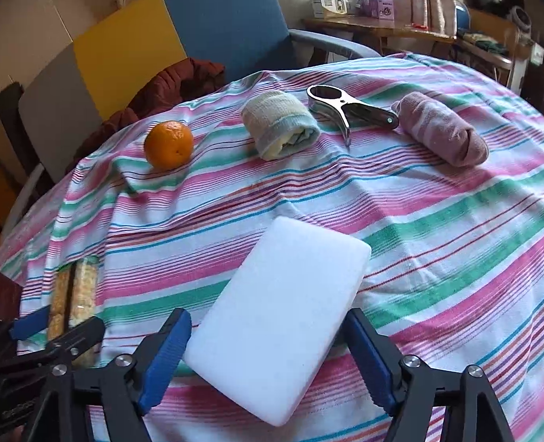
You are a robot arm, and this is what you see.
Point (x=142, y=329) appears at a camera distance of 12.6cm.
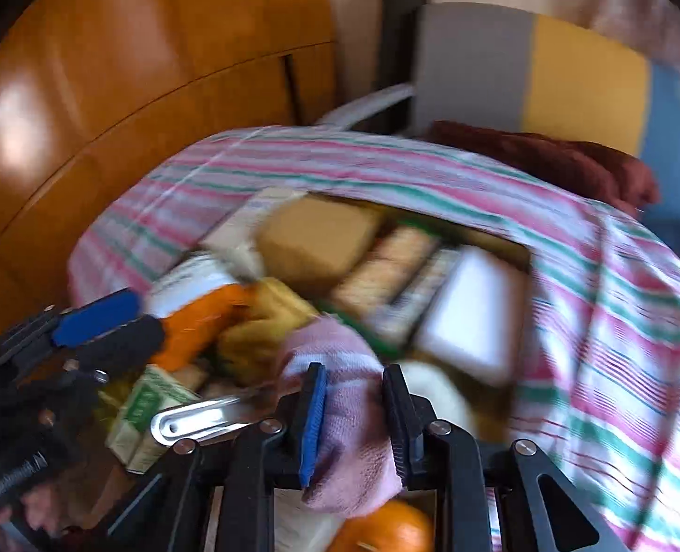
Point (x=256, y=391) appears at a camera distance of 13.9cm.
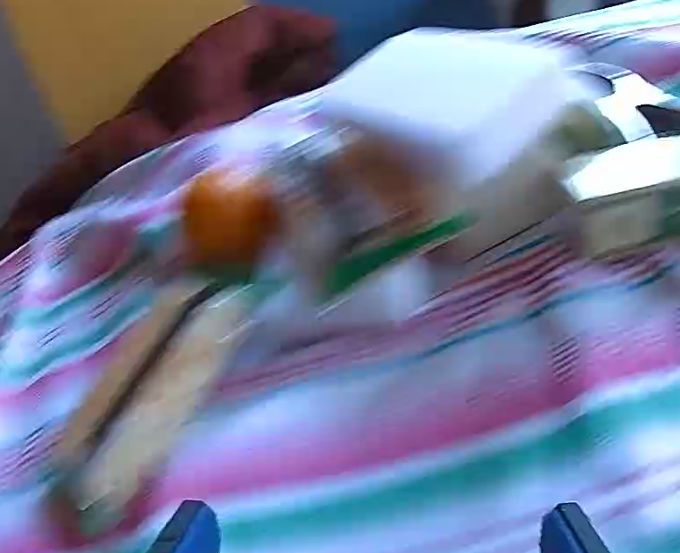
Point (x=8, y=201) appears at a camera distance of 84.9cm.
